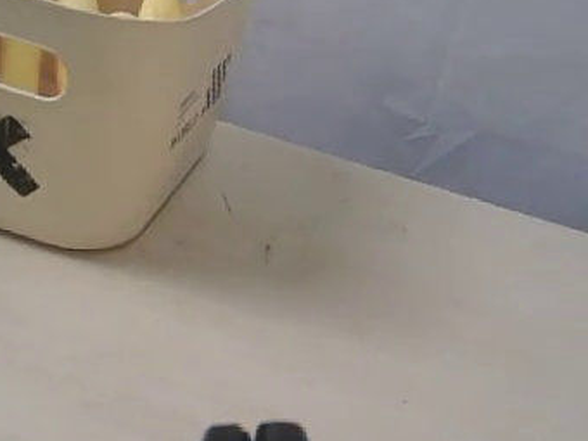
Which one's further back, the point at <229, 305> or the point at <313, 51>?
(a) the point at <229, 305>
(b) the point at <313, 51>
b
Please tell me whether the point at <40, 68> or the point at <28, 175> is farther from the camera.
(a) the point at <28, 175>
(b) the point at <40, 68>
b
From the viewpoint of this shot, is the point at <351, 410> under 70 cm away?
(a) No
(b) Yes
b
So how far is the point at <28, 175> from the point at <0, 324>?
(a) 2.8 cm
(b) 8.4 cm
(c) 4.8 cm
b
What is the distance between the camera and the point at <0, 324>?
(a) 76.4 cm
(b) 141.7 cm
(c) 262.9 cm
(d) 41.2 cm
d
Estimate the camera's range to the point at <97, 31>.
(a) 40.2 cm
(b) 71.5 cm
a
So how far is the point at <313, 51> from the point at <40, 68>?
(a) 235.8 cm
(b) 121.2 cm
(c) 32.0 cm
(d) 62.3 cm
c
